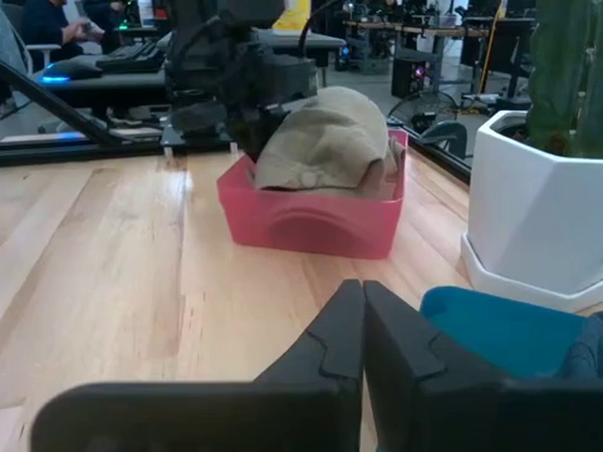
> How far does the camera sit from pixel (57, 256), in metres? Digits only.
0.426
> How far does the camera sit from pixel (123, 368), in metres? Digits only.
0.286
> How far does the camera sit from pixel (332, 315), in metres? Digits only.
0.082
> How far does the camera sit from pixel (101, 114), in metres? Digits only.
1.076
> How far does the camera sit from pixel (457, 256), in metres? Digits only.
0.407
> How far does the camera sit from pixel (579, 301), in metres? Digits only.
0.322
